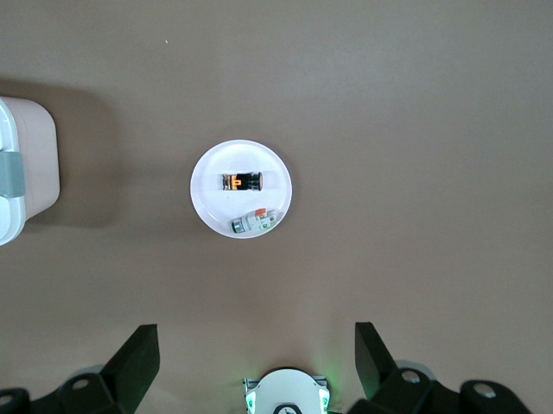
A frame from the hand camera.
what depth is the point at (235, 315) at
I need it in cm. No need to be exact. about 70 centimetres
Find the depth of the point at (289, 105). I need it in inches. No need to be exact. about 23 inches
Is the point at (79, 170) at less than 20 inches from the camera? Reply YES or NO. NO
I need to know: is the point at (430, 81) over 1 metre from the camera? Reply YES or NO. NO
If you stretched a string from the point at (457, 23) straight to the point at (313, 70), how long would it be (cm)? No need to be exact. about 25 centimetres
